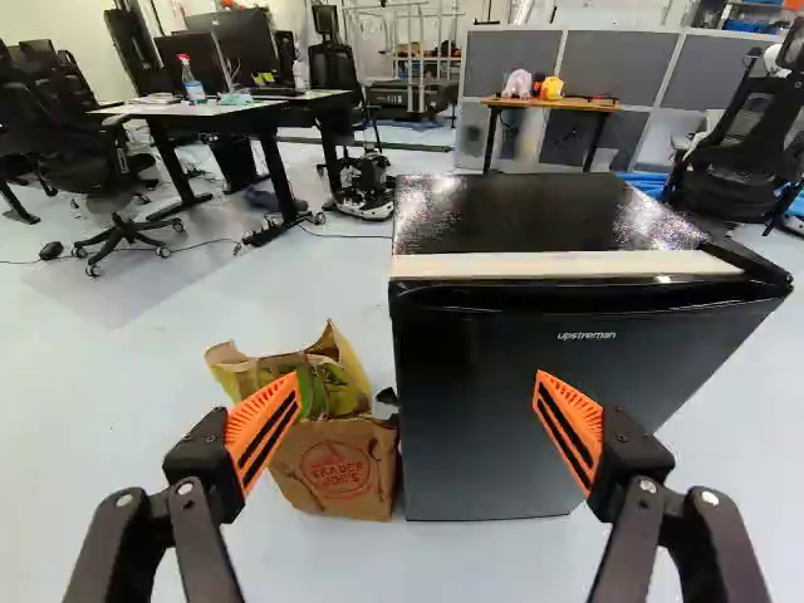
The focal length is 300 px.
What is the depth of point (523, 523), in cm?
81.1
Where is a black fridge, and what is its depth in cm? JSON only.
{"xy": [565, 275], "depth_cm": 33.3}
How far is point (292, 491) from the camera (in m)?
0.786
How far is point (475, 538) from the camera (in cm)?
78.4
